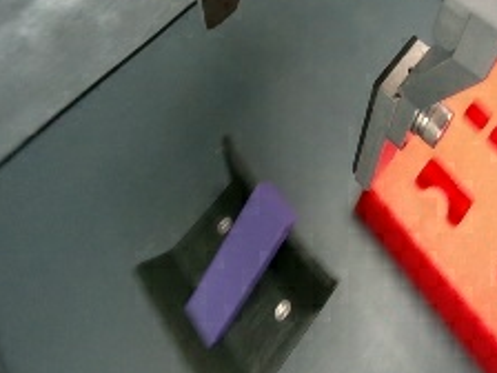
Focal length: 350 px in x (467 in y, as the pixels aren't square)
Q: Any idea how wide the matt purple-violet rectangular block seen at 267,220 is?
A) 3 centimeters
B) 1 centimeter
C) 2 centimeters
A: A
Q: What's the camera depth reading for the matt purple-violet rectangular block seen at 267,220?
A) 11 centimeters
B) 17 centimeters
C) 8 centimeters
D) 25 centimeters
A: D
